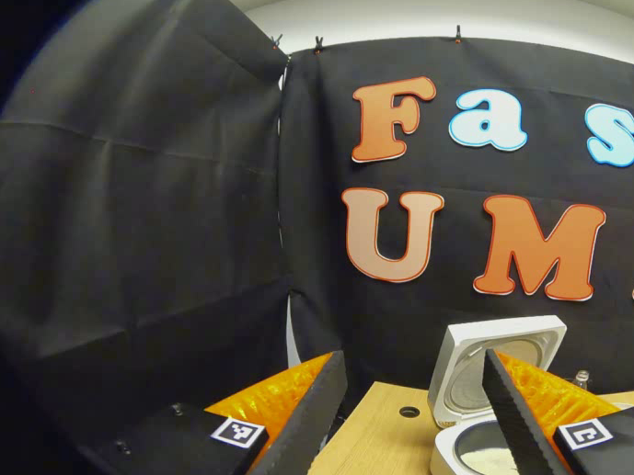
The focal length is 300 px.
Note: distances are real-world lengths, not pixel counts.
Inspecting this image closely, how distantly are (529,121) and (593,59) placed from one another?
0.429 meters

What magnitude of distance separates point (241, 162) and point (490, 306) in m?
0.855

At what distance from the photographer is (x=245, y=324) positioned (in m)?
0.818

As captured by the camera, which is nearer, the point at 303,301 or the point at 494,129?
the point at 494,129

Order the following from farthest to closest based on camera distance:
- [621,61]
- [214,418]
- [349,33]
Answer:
1. [349,33]
2. [621,61]
3. [214,418]

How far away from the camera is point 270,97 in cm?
94.4

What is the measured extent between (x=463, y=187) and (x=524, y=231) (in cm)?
21.4

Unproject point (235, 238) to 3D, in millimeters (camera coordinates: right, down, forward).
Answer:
(-234, 3, 810)

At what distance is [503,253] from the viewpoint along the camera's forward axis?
0.647 m

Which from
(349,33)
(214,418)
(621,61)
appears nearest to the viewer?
(214,418)

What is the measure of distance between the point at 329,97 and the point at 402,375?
3.626 ft

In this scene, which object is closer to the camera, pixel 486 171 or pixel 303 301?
pixel 486 171

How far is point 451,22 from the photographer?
2.308 feet

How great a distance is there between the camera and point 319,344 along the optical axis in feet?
3.398

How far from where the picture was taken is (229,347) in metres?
0.746

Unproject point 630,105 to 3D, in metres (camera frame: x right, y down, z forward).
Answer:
(0.885, -0.488, 0.403)

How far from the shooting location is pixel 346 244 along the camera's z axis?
931 mm

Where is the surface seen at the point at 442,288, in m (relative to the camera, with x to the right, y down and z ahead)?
(0.341, 0.167, 0.752)

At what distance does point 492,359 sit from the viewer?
11.4cm

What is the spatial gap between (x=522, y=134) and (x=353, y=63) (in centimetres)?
64.5

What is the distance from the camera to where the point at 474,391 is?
1.193 ft

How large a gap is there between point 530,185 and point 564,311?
42.0 centimetres

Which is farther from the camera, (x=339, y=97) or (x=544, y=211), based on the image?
(x=339, y=97)
